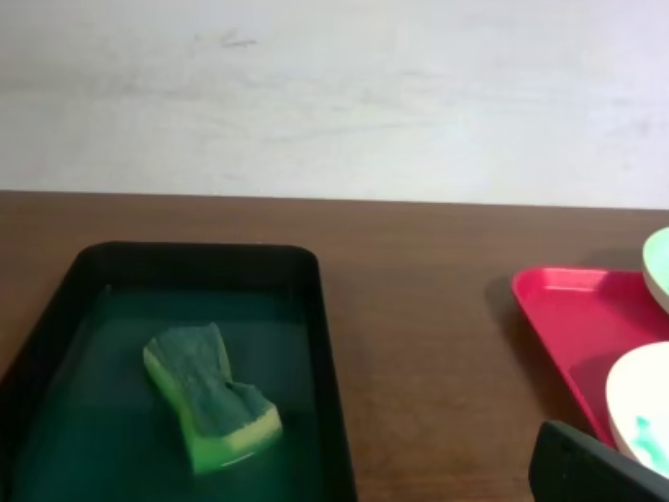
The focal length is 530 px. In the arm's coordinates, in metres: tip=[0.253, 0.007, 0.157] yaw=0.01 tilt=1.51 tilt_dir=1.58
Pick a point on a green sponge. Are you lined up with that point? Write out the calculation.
Green sponge: pixel (228, 417)
Where the gripper would land, going straight down: below the image
Offset right in the image ≈ -0.020 m
Offset up in the image ≈ 0.144 m
Image right, in the arm's axes = (cos(yaw), sin(yaw)) = (cos(0.01), sin(0.01)) = (1.000, 0.010)
Image up, in the arm's axes = (-sin(yaw), cos(yaw)) = (-0.010, 1.000)
Move = offset right × image right + offset up × image up = -0.020 × (1.000, 0.010) + 0.144 × (-0.010, 1.000) = (-0.021, 0.144) m
New position = tip + move = (0.253, 0.007) + (-0.021, 0.144) = (0.232, 0.151) m
Distance to move = √((-0.021)² + 0.144²) = 0.146 m
Lined up (within 0.02 m)? 0.146 ≥ 0.02, so no
